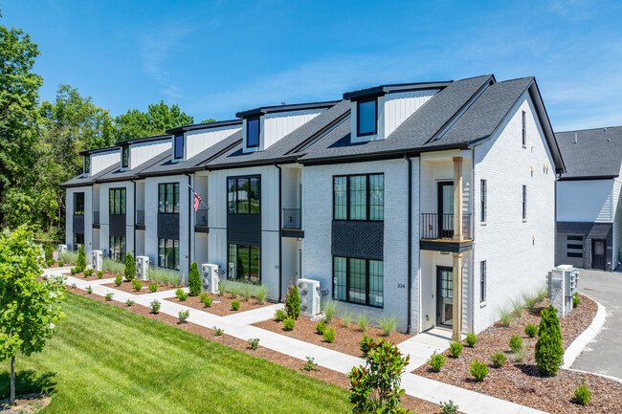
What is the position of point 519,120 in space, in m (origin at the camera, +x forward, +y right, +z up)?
(16.08, 8.69, 3.60)

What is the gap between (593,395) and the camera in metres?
8.72

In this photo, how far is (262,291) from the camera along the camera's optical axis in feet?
57.8

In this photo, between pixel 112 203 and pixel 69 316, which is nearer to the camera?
pixel 69 316

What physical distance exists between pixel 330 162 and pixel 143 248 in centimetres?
1708

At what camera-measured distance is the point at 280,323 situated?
1452 centimetres

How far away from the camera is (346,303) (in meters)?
15.0

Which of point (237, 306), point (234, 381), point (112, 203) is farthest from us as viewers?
point (112, 203)

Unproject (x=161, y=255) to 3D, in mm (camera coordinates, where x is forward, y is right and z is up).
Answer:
(24438, -9505, -3097)

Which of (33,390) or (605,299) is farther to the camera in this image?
(605,299)

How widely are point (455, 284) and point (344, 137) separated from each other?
25.5ft

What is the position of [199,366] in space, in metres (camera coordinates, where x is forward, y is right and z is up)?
(10.27, -2.97, -4.26)

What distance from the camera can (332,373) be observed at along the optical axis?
9.91m

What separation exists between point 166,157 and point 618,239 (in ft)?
113

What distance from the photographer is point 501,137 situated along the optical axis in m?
14.7

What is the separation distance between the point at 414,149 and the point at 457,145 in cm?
138

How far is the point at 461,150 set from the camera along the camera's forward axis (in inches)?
484

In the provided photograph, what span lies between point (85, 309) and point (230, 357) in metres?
8.78

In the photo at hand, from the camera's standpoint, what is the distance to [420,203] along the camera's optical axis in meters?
13.1

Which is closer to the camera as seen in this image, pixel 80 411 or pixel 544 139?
pixel 80 411

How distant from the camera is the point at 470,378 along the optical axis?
968 cm

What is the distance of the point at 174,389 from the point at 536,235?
55.3ft

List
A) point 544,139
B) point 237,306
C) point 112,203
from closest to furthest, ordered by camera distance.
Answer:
point 237,306 < point 544,139 < point 112,203
